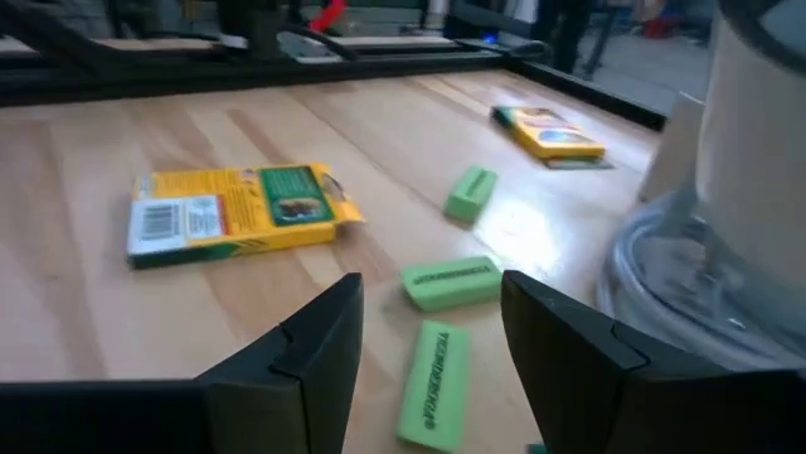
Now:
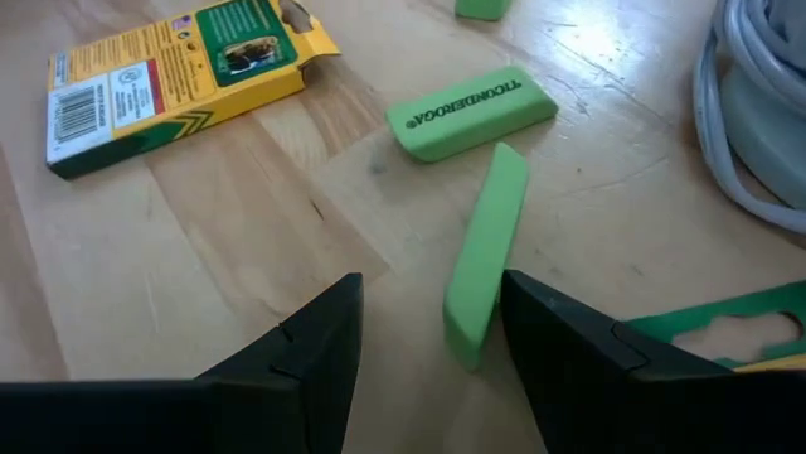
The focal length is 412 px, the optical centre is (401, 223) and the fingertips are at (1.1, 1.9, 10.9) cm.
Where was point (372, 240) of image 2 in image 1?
[380, 358]
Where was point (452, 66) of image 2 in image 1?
[441, 247]
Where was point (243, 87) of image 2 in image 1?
[291, 230]
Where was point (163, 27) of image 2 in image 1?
[230, 173]
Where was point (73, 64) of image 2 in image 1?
[156, 185]
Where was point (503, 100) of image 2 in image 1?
[477, 277]
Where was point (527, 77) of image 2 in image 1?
[494, 265]
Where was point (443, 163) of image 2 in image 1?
[435, 313]
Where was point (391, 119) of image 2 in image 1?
[402, 275]
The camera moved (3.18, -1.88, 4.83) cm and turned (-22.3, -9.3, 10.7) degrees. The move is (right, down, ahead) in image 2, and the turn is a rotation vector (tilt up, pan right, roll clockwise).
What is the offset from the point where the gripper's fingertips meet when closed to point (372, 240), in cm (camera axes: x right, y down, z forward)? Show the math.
In image 1: (380, 358)
Lens distortion: small
With the camera's turn undone = (380, 358) rotated by (22.3, 9.3, -10.7) degrees = (457, 189)
Parallax in x = 457 - 372 = 85 px
Pixels from centre = 457 - 401 = 56 px
Depth = (focal length · move right - pixels from centre · move ahead) / parallax = (412 · 3.18 - 56 · 4.83) / 85 = (1310.16 - 270.48) / 85 = 1039.68 / 85 = 12.2 cm
Right of the camera = (x - centre x) · depth / focal length = (372 - 401) · 12.2 / 412 = -0.9 cm
Down from the camera = (y - centre y) · depth / focal length = (240 - 223) · 12.2 / 412 = 0.5 cm
From the fingertips = (right, down, depth) - fingertips = (-0.9, 0.5, 12.2) - (1.1, 1.9, 10.9) = (-2.0, -1.4, 1.3) cm
Is that point where the fingertips would close? no
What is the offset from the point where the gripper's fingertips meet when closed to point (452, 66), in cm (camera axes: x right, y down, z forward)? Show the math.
In image 1: (441, 247)
Lens distortion: small
With the camera's turn undone = (441, 247) rotated by (22.3, 9.3, -10.7) degrees = (503, 64)
Parallax in x = 503 - 452 = 51 px
Pixels from centre = 503 - 401 = 102 px
Depth = (focal length · move right - pixels from centre · move ahead) / parallax = (412 · 3.18 - 102 · 4.83) / 51 = (1310.16 - 492.66) / 51 = 817.5 / 51 = 16.0 cm
Right of the camera = (x - centre x) · depth / focal length = (452 - 401) · 16.0 / 412 = 2.0 cm
Down from the camera = (y - centre y) · depth / focal length = (66 - 223) · 16.0 / 412 = -6.1 cm
From the fingertips = (right, down, depth) - fingertips = (2.0, -6.1, 16.0) - (1.1, 1.9, 10.9) = (0.9, -8.0, 5.1) cm
Is that point where the fingertips would close? no
